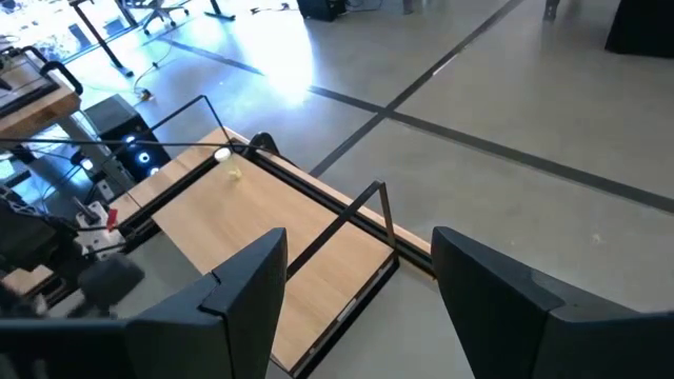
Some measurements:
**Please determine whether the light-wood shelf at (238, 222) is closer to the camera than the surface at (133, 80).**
yes

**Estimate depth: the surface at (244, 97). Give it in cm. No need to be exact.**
276 centimetres

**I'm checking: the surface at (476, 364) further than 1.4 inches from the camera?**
yes

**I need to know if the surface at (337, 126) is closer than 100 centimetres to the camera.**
no

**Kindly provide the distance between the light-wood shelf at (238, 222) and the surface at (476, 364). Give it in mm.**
514 millimetres

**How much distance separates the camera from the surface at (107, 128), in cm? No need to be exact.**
177 centimetres

